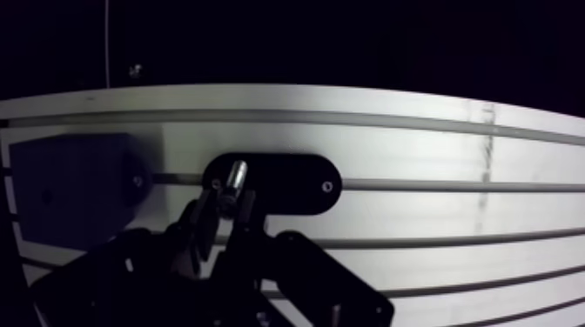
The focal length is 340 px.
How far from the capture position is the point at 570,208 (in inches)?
10.24

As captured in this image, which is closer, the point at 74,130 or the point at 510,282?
the point at 74,130

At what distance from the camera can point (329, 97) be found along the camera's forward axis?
0.799 feet

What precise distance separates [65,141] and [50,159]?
0.77 inches

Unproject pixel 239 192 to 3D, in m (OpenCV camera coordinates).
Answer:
(-0.027, 0.011, 0.184)

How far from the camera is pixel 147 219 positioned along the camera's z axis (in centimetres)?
26.2

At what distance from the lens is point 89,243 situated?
0.20 metres

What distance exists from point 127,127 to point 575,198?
445 millimetres

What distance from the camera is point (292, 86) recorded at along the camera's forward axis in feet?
0.80

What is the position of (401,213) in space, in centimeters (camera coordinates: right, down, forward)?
(9.2, 3.3, 26.1)

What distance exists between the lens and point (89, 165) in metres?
0.19

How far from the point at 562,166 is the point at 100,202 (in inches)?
16.11

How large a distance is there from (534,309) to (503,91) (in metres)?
0.25

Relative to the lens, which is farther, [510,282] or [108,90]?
[510,282]

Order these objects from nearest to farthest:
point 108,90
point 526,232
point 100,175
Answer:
point 100,175 → point 108,90 → point 526,232

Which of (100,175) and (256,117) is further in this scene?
(256,117)

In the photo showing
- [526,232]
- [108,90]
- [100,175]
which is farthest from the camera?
[526,232]

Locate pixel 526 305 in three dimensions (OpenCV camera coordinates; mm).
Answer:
(266, 150, 282)

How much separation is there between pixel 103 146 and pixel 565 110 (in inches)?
16.17

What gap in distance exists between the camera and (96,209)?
20.0 centimetres

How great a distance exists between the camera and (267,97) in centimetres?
24.4

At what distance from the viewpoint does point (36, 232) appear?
0.19m

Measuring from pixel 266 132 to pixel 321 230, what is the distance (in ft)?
0.29
